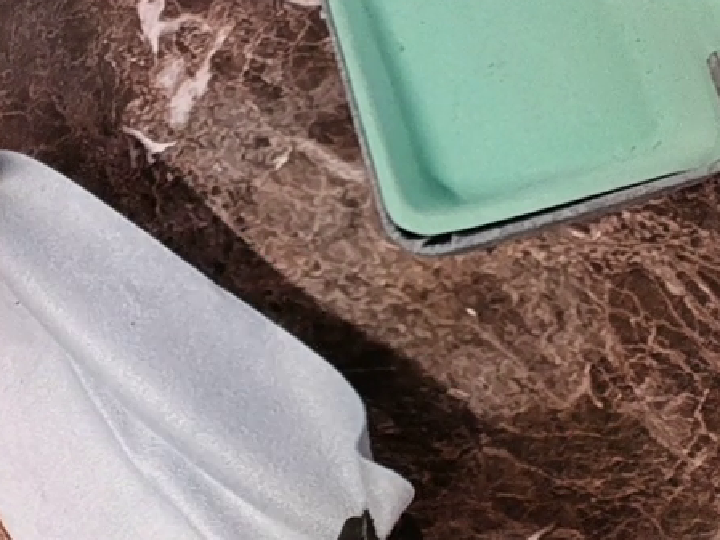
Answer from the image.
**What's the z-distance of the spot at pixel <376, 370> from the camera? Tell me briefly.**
Around 108 millimeters.

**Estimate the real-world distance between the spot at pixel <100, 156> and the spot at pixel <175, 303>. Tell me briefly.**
They're about 49 millimeters apart.

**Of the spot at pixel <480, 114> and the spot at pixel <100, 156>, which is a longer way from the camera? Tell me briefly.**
The spot at pixel <100, 156>, it's more distant.

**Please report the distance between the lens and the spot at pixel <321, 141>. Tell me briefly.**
Depth: 114 millimeters.

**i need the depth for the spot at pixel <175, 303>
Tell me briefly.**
About 110 millimeters from the camera.

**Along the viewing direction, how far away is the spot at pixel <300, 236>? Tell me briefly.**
That's 114 millimeters.

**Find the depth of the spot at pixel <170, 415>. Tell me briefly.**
The camera is 108 millimeters from the spot at pixel <170, 415>.

